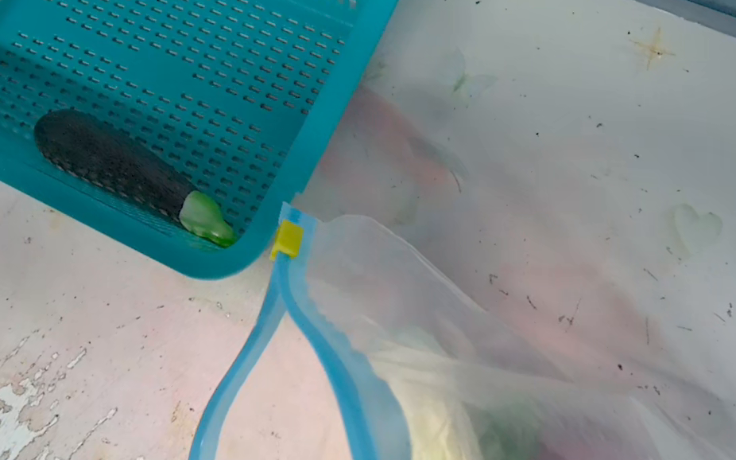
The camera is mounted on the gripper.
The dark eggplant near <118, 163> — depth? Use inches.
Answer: About 14.8 in
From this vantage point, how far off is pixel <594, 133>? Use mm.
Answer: About 413 mm
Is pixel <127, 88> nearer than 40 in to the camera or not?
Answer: Yes
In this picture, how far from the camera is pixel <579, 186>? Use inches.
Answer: About 15.7 in
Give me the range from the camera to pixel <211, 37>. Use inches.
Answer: About 17.7 in
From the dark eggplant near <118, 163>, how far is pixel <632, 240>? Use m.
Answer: About 0.365 m
